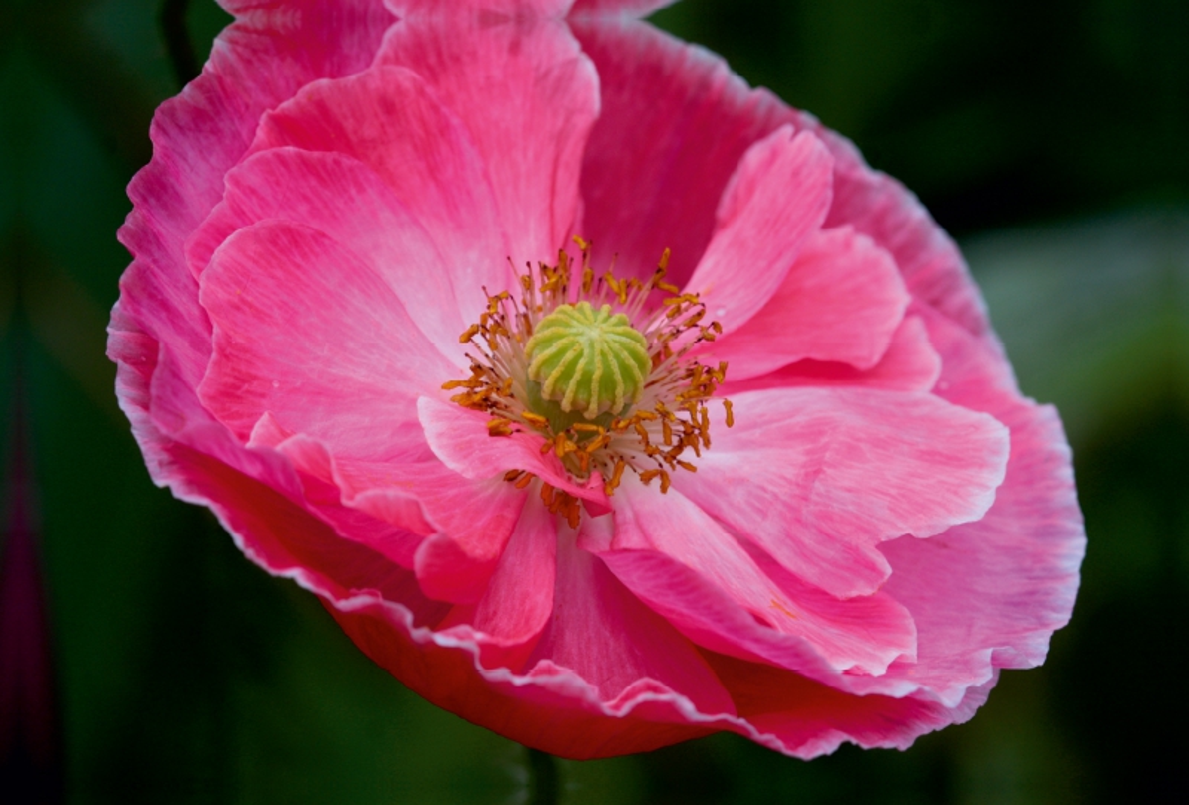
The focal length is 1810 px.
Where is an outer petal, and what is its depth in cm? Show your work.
Location: (541, 695)
Edges: (125, 398), (963, 719)
Size in the image = sqrt((963 - 125)**2 + (719 - 398)**2) = 897 px
Real size ~ 5.6 cm
Distance = focal length * real size / size in the image = 1810 * 5.6 / 897 = 11.3 cm
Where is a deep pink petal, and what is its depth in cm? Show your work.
Location: (708, 155)
Edges: (604, 110), (984, 306)
Size in the image = sqrt((984 - 604)**2 + (306 - 110)**2) = 428 px
Real size ~ 3.6 cm
Distance = focal length * real size / size in the image = 1810 * 3.6 / 428 = 15.2 cm
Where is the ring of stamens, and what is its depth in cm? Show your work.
Location: (598, 422)
Edges: (464, 333), (731, 422)
Size in the image = sqrt((731 - 464)**2 + (422 - 333)**2) = 281 px
Real size ~ 2.2 cm
Distance = focal length * real size / size in the image = 1810 * 2.2 / 281 = 14.2 cm
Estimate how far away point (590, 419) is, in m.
0.137
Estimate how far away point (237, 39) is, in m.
0.128
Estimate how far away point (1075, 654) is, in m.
0.166
